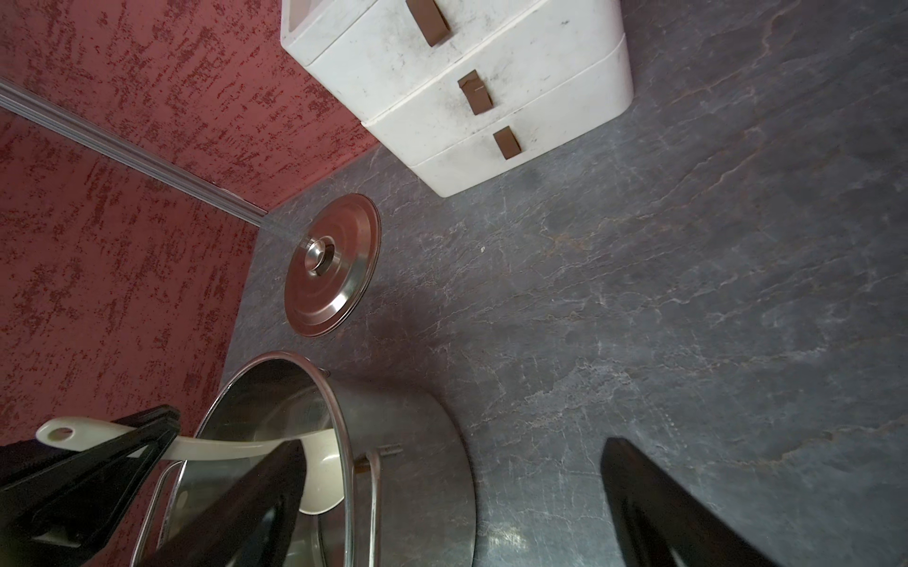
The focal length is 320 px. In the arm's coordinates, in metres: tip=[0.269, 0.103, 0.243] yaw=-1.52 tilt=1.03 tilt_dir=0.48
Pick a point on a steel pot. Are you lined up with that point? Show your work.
Steel pot: at (405, 514)
Going straight down, the gripper lands at: (608, 445)
Error right in the picture ≈ -0.125 m
Error up in the picture ≈ -0.044 m
Picture right, in the arm's axes = (cos(yaw), sin(yaw)) = (cos(-1.52), sin(-1.52)) = (0.051, -0.999)
Picture up, in the arm's axes = (-sin(yaw), cos(yaw)) = (0.999, 0.051)
Move = error right × picture right + error up × picture up = -0.125 × (0.051, -0.999) + (-0.044) × (0.999, 0.051) = (-0.050, 0.123) m
New position = tip + move = (0.269, 0.103) + (-0.050, 0.123) = (0.219, 0.226) m
Distance to move = √((-0.050)² + 0.123²) = 0.133 m
Lined up (within 0.02 m)? 0.133 ≥ 0.02, so no
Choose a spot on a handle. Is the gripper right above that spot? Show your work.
Handle: at (427, 24)
Going straight down, the gripper lands at: (608, 445)
Error right in the picture ≈ -0.047 m
Error up in the picture ≈ 0.296 m
Picture right, in the arm's axes = (cos(yaw), sin(yaw)) = (cos(-1.52), sin(-1.52)) = (0.051, -0.999)
Picture up, in the arm's axes = (-sin(yaw), cos(yaw)) = (0.999, 0.051)
Move = error right × picture right + error up × picture up = -0.047 × (0.051, -0.999) + 0.296 × (0.999, 0.051) = (0.293, 0.062) m
New position = tip + move = (0.269, 0.103) + (0.293, 0.062) = (0.562, 0.165) m
Distance to move = √(0.293² + 0.062²) = 0.299 m
Lined up (within 0.02 m)? 0.299 ≥ 0.02, so no
